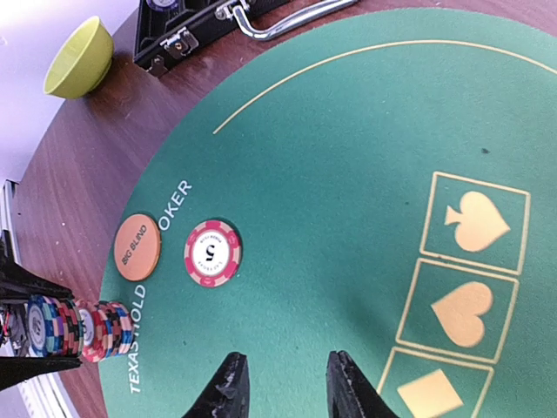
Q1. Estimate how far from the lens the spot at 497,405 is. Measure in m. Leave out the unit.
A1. 0.097

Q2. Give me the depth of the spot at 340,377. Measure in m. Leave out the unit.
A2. 0.075

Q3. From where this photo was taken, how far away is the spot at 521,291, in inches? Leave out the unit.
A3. 4.3

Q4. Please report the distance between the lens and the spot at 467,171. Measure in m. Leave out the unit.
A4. 0.132

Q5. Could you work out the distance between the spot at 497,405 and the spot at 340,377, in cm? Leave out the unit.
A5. 10.6

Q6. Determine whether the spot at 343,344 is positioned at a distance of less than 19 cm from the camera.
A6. yes

